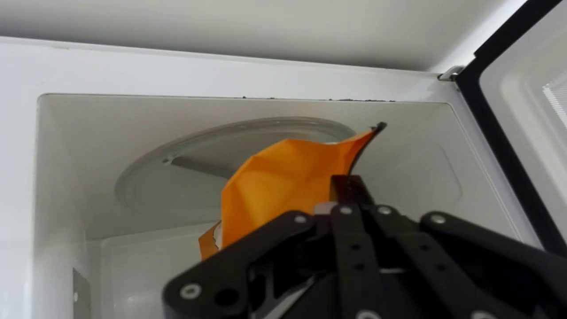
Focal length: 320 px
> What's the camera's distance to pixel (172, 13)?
Somewhere near 22.2 cm.
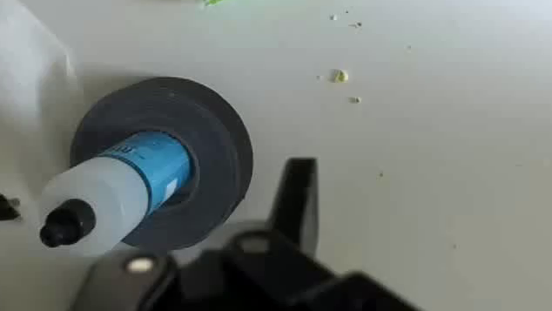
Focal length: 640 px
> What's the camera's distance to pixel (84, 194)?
Somewhere near 47.0 cm.
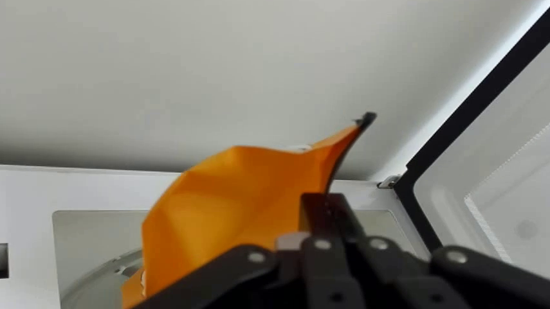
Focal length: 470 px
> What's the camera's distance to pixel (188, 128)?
Somewhere near 38.5 cm.
